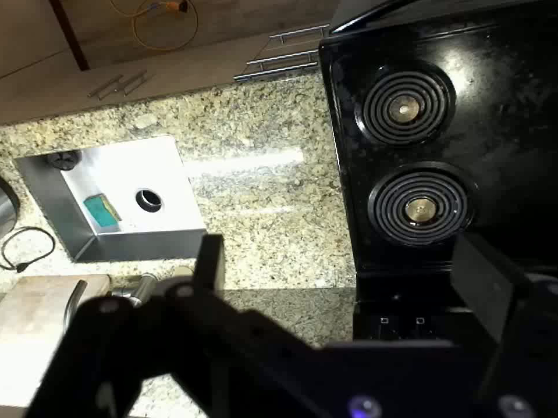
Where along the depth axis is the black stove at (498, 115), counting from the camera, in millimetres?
825 mm

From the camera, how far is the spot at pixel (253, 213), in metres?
1.153 m

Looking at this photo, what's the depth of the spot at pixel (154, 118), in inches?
40.4 in

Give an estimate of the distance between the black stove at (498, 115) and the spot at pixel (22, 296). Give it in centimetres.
162.6 cm

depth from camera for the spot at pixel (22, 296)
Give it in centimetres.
154.9 cm

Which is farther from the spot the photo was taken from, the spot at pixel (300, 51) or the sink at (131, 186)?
the sink at (131, 186)

